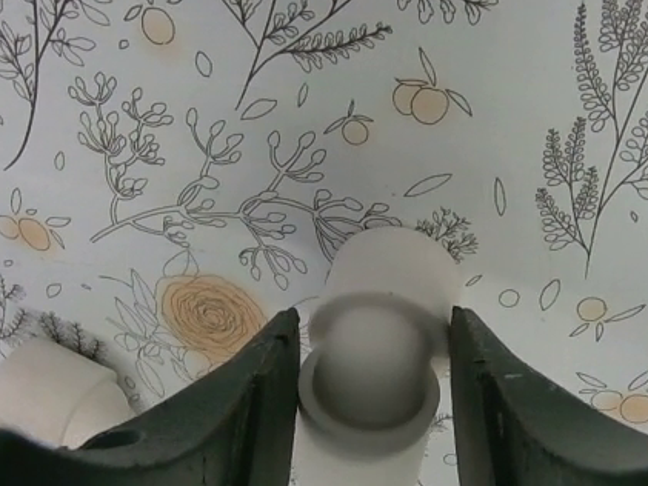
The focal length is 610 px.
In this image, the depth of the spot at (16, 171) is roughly 19.5 cm.
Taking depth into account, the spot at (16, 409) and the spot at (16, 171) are 8.2 cm apart.
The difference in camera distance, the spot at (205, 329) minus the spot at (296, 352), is 7.7 cm.
